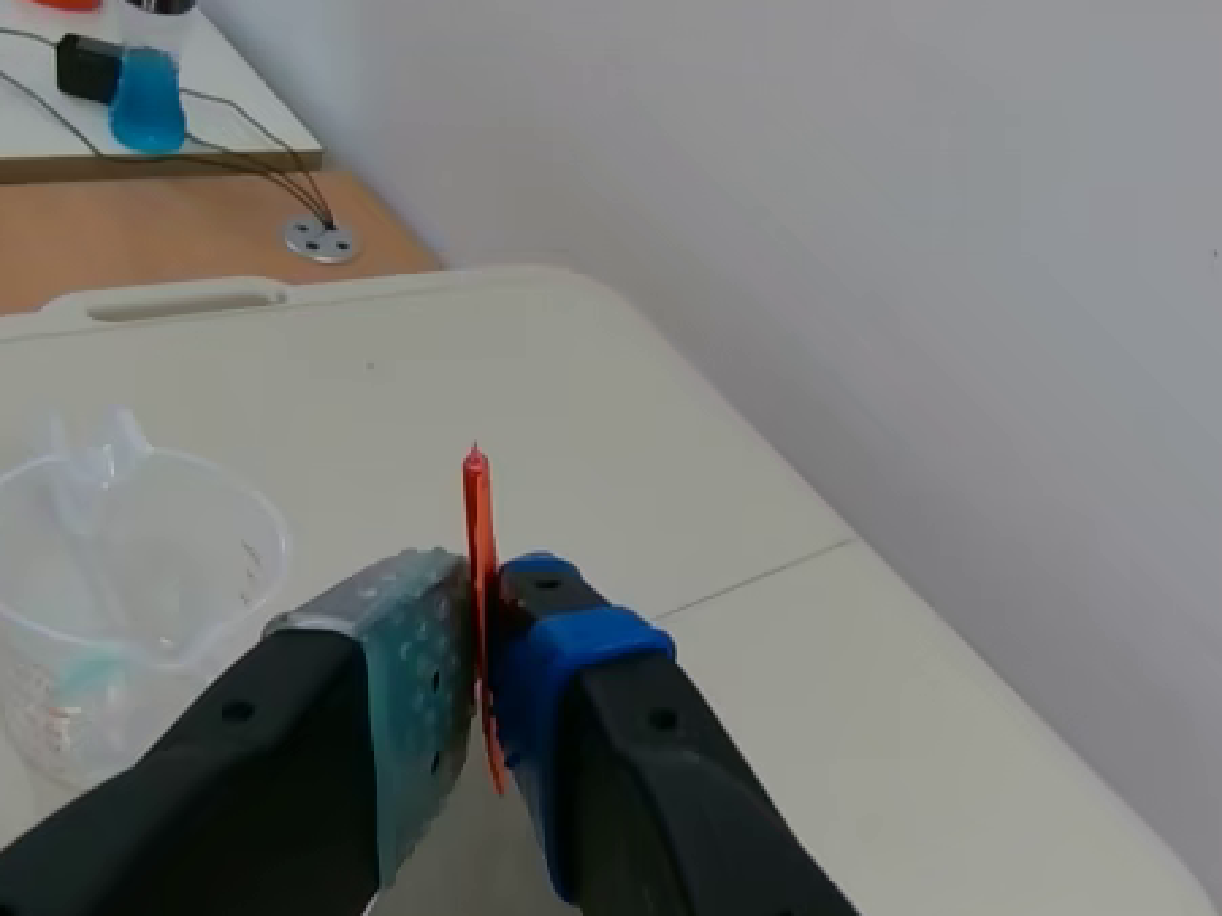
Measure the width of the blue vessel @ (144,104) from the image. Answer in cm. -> 6.5 cm
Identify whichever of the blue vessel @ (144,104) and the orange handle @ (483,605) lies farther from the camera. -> the blue vessel
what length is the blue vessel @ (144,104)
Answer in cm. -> 9.3 cm
